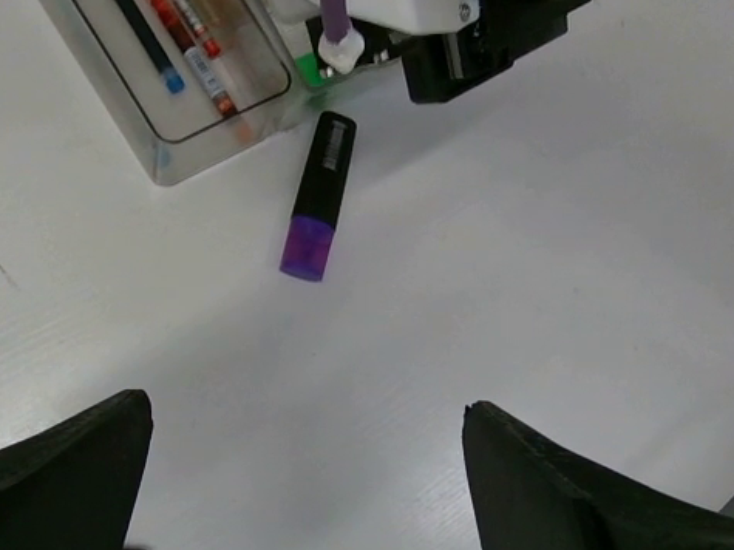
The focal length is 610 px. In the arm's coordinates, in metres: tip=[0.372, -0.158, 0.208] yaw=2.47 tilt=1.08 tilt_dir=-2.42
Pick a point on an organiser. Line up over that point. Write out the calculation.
Organiser: pixel (197, 102)
Spot straight below the gripper: (207, 430)
Offset right in the image: about -0.015 m
Offset up in the image: about 0.188 m
Image right, in the arm's axes = (cos(yaw), sin(yaw)) = (cos(2.47), sin(2.47)) = (-0.783, 0.622)
Image up, in the arm's axes = (-sin(yaw), cos(yaw)) = (-0.622, -0.783)
Move = offset right * image right + offset up * image up = -0.015 * (-0.783, 0.622) + 0.188 * (-0.622, -0.783) = (-0.105, -0.157) m
Target = tip + move = (0.372, -0.158) + (-0.105, -0.157) = (0.267, -0.315) m
Length of the move = sqrt((-0.105)^2 + (-0.157)^2) = 0.189 m
Lined up to begin with (within 0.02 m)? 0.189 >= 0.02, so no
